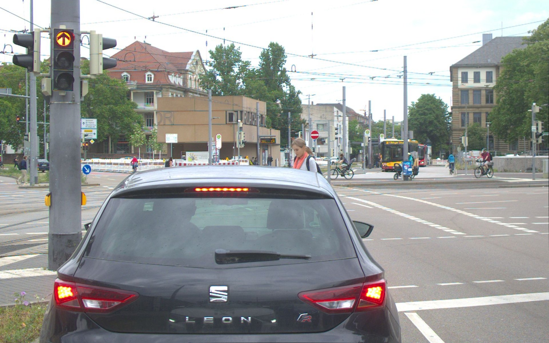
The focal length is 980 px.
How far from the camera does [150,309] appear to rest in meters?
4.18

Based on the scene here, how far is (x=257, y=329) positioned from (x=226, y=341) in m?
0.14

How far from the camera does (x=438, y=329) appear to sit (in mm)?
8733

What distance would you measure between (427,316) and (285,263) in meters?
5.42

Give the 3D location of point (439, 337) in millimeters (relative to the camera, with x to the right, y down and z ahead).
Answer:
(1436, 1442, 8411)

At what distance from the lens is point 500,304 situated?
34.4ft

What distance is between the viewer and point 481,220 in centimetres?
2474

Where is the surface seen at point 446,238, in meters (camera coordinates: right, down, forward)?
(3.47, 1.39, 19.58)

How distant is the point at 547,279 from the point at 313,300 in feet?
30.9

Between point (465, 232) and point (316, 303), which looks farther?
point (465, 232)

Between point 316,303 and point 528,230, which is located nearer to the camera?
point 316,303

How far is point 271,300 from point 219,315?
0.24 metres

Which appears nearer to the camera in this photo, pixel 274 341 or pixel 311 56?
pixel 274 341

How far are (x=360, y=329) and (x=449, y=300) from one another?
665 centimetres

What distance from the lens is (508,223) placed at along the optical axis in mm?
23631

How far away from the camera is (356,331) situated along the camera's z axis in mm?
4390

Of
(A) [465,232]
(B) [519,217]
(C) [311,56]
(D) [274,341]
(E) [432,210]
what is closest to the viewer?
(D) [274,341]

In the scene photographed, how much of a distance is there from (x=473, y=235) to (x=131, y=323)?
16803 millimetres

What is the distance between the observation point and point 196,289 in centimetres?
426

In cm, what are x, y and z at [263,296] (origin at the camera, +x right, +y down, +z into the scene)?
(-4, 55, 422)

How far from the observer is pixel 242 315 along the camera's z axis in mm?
4195

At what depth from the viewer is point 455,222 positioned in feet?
78.1

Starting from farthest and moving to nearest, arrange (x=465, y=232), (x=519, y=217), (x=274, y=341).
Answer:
1. (x=519, y=217)
2. (x=465, y=232)
3. (x=274, y=341)
